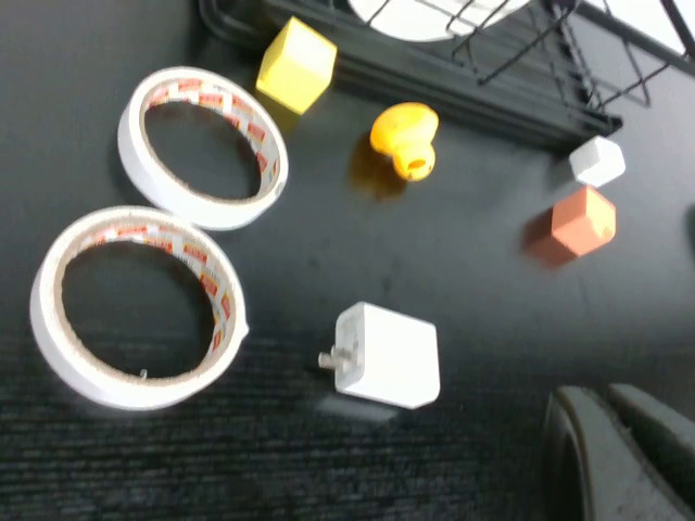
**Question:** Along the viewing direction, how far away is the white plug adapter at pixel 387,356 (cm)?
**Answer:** Roughly 35.7 cm from the viewpoint.

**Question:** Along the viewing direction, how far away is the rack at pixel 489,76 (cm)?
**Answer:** Roughly 56.0 cm from the viewpoint.

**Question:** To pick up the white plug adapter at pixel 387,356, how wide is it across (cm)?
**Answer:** That'd be about 6.1 cm.

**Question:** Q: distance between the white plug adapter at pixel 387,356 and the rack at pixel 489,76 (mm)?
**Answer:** Approximately 310 mm.

